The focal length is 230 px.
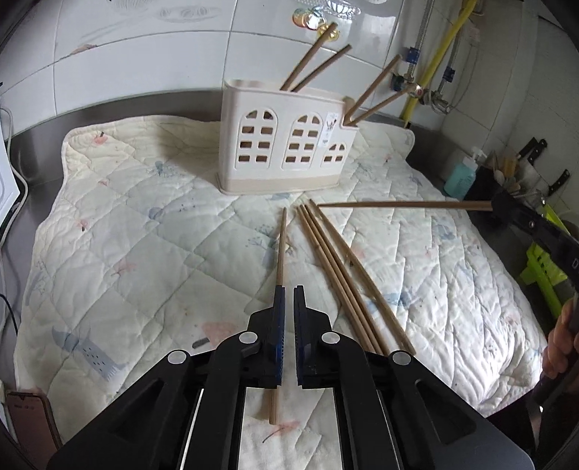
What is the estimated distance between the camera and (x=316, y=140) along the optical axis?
0.282m

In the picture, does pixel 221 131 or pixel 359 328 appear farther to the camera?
pixel 221 131

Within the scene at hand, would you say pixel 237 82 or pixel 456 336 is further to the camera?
pixel 237 82

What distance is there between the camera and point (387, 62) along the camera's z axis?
36.9 cm

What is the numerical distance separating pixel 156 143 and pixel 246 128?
0.620 feet

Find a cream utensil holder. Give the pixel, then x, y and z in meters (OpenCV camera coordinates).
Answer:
(284, 151), at (-0.007, -0.106, 0.277)

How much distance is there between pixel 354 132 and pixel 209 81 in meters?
0.256

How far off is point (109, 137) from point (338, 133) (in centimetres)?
36.3

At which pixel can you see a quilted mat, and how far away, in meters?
(138,224), 0.224 meters

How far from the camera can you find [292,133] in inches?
10.30

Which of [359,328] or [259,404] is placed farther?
[359,328]

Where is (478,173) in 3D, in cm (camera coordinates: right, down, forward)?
(54.0, -17.6, 47.1)

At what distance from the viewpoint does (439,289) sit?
9.67 inches

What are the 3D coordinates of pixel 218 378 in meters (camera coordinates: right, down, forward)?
(-0.022, 0.044, 0.058)

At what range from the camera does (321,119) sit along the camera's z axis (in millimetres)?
259

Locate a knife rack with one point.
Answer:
(511,173)

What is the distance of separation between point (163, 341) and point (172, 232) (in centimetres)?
12.1

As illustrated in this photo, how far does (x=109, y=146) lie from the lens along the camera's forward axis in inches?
10.74

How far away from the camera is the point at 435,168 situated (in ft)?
1.998

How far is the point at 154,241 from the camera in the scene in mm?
213
